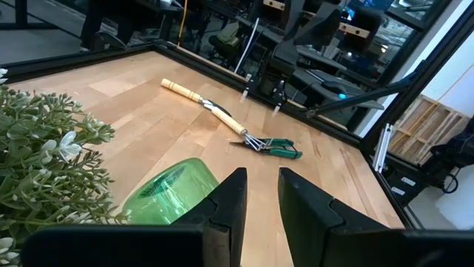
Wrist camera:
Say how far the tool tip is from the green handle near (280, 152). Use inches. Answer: 16 inches
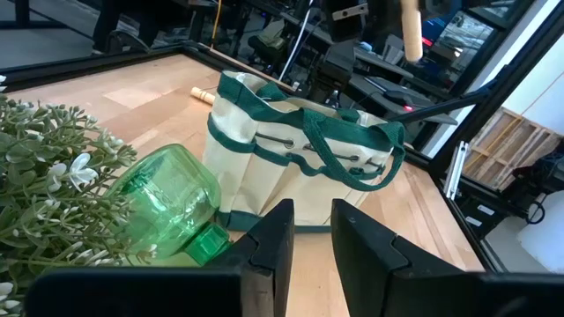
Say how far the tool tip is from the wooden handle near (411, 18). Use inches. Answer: 11 inches
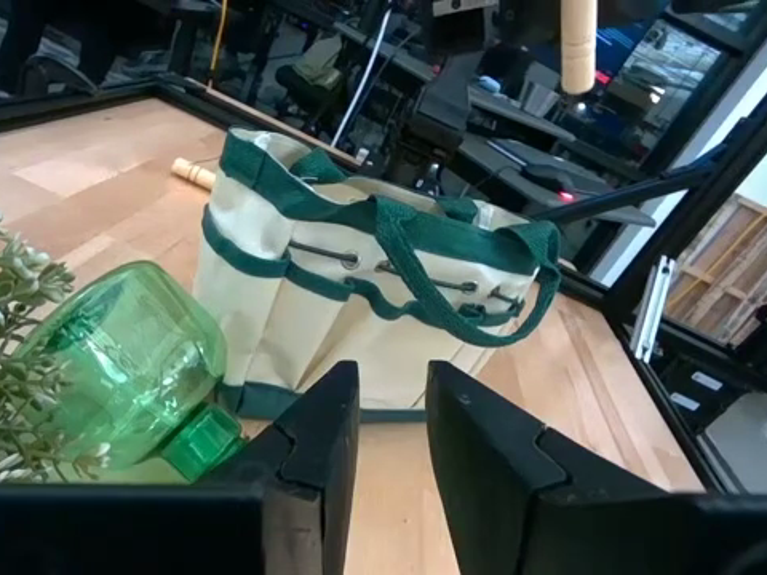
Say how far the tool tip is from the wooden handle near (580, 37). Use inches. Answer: 10 inches
